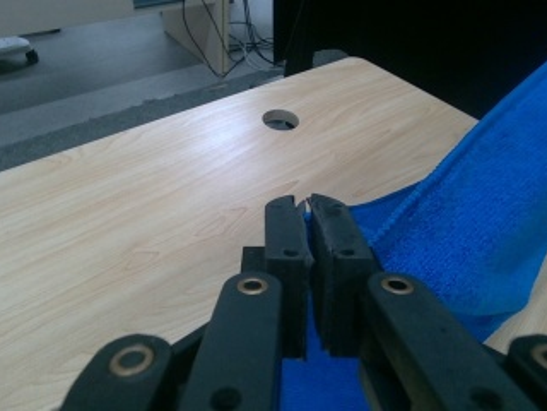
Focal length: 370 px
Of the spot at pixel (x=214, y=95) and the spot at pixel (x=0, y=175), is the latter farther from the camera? No.
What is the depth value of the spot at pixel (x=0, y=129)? Roughly 4.3 feet from the viewpoint.
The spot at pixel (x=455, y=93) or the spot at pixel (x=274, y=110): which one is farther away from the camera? The spot at pixel (x=455, y=93) is more distant.
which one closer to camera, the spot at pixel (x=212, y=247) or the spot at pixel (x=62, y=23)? The spot at pixel (x=212, y=247) is nearer the lens.
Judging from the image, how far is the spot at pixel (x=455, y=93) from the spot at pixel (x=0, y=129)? Looks like 5.3 feet.
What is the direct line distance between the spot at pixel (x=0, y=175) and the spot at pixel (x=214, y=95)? roughly 4.3 feet
